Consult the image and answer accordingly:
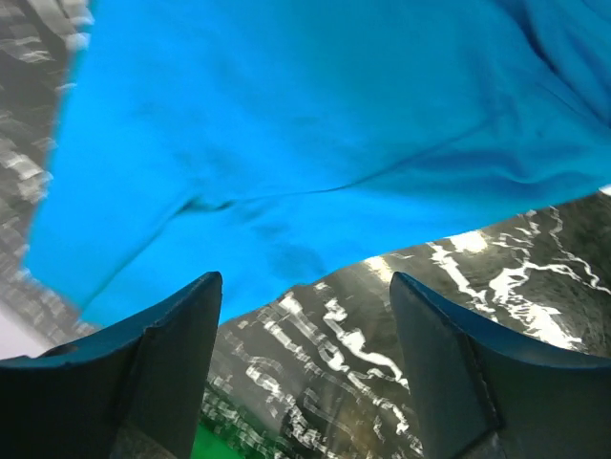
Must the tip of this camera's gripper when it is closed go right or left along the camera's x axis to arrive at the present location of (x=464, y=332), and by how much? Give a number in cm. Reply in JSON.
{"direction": "right", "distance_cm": 3.8}

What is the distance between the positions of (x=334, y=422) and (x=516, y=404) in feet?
1.340

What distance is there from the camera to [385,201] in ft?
0.704

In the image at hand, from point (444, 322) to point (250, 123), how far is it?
0.174 metres

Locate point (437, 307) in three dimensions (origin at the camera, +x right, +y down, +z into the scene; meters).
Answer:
(0.036, 0.021, 0.106)

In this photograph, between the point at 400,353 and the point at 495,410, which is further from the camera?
the point at 400,353

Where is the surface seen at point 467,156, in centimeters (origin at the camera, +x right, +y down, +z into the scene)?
(7.6, -3.7, 17.9)

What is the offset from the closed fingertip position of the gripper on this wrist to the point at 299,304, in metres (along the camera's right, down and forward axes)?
(-0.007, 0.041, 0.172)

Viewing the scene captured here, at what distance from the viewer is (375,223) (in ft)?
0.753

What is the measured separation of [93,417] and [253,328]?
320 millimetres

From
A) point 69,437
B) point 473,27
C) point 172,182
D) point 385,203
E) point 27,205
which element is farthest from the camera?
point 27,205

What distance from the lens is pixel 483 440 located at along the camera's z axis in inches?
2.91

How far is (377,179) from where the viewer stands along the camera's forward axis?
0.682 feet

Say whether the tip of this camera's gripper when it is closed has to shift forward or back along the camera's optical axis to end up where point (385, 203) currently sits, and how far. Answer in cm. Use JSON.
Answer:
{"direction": "forward", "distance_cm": 6.6}

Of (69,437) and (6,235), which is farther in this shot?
(6,235)

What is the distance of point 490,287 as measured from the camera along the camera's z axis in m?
0.231

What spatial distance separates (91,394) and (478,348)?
7.4cm

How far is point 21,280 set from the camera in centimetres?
59.0

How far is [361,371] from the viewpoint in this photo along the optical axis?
0.342 m

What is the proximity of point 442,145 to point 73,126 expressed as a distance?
0.282m

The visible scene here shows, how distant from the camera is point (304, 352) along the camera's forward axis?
0.363 metres

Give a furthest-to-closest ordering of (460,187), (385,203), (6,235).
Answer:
(6,235) > (385,203) > (460,187)

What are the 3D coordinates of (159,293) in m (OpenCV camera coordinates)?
(-0.160, 0.064, 0.400)

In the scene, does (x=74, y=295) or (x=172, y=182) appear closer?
(x=172, y=182)

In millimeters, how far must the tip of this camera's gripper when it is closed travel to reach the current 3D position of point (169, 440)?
72

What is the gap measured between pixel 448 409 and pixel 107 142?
0.983 feet

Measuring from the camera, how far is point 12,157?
0.378 meters
